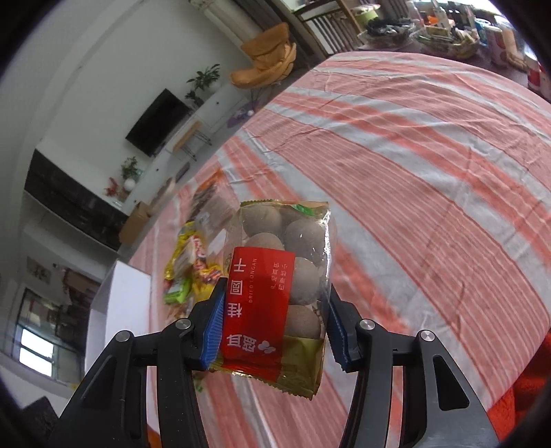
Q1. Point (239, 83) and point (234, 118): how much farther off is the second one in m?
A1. about 0.66 metres

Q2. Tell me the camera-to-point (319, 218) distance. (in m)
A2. about 0.11 metres

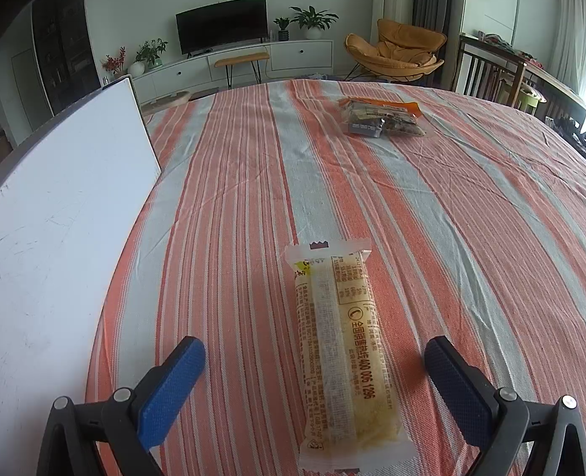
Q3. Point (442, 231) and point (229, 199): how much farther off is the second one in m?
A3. about 0.03 metres

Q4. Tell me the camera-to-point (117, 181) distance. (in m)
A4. about 0.15 metres

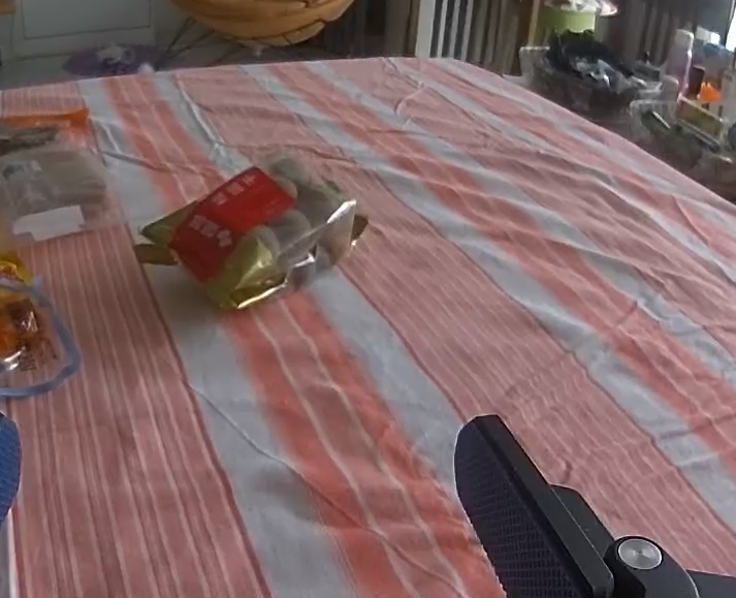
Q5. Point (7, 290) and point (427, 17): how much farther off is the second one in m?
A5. about 2.14 metres

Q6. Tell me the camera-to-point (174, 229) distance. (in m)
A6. about 0.31 metres

